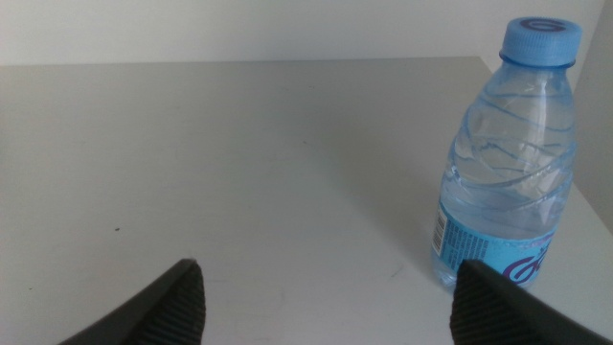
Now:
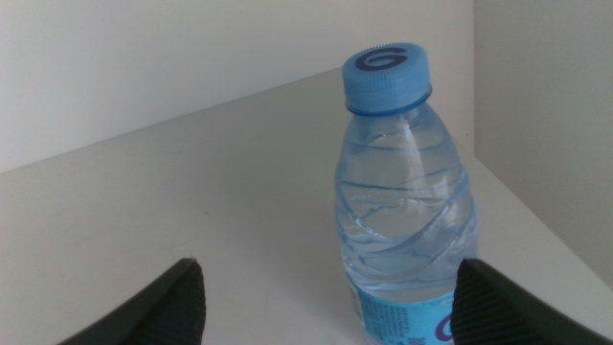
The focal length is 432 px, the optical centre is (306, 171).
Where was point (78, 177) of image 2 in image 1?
[195, 88]
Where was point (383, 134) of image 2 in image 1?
[522, 83]
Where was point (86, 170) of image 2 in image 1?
[203, 84]
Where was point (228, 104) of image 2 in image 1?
[335, 62]
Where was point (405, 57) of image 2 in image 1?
[564, 28]
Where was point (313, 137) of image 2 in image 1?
[410, 108]
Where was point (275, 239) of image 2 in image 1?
[362, 178]
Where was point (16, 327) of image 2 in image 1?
[136, 185]
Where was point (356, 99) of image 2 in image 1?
[512, 49]
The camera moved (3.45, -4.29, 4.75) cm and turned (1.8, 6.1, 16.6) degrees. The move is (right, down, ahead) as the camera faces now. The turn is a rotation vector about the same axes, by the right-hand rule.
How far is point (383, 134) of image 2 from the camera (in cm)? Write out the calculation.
Same point in image 1: (522, 83)
Lens distortion: small
With the camera's turn undone = (522, 83) rotated by (-1.8, -6.1, -16.6) degrees = (437, 52)
Parallax in y = 52 - 134 = -82 px
Pixels from centre = 52 - 171 = -119 px
Depth = (focal length × move down - pixels from centre × move ahead) / parallax = (432 × (-4.29) - (-119) × 4.75) / (-82) = (-1853.28 - (-565.25)) / (-82) = -1288.03 / (-82) = 15.7 cm
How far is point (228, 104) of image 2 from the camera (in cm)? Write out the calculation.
Same point in image 1: (335, 62)
Lens distortion: small
With the camera's turn undone = (335, 62) rotated by (-1.8, -6.1, -16.6) degrees = (259, 79)
Parallax in x = 259 - 228 = 31 px
Pixels from centre = 259 - 306 = -47 px
Depth = (focal length × move right - pixels from centre × move ahead) / parallax = (432 × 3.45 - (-47) × 4.75) / 31 = (1490.4 - (-223.25)) / 31 = 1713.65 / 31 = 55.3 cm
